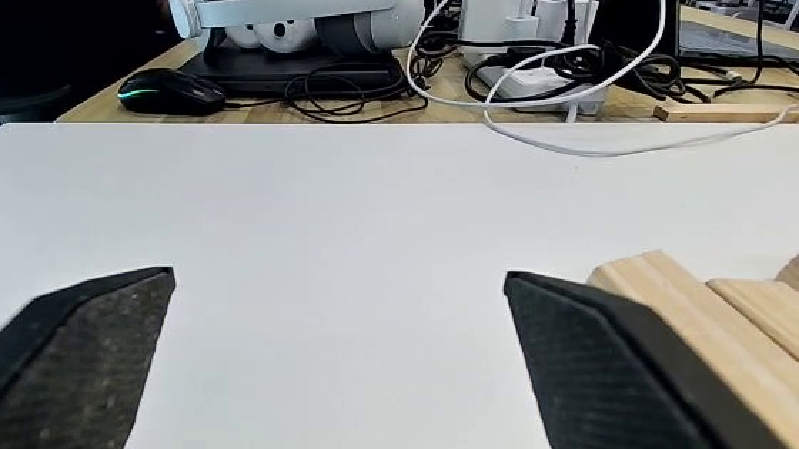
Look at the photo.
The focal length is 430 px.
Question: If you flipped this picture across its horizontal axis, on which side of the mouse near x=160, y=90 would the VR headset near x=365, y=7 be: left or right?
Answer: right

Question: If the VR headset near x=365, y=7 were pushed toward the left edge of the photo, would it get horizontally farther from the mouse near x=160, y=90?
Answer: no

